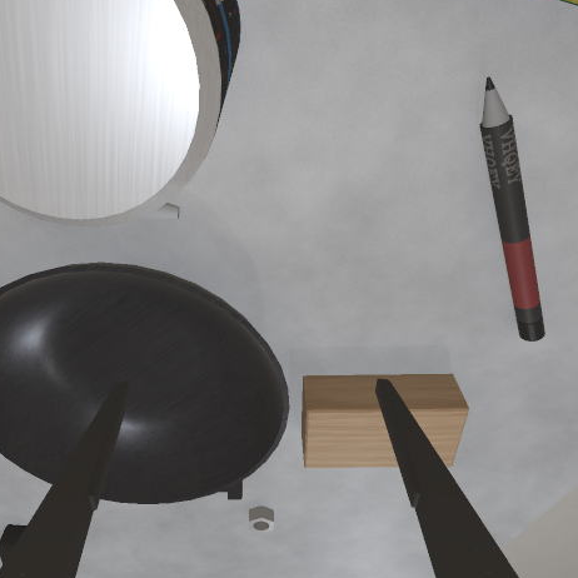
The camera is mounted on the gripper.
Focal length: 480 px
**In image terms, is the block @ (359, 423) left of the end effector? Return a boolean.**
false

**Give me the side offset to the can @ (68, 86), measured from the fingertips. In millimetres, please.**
left by 37 millimetres

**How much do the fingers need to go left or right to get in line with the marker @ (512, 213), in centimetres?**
right by 12.2 centimetres

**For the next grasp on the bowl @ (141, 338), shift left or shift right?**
left

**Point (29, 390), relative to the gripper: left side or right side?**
left

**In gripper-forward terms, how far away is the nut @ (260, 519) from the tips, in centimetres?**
approx. 11.4 centimetres

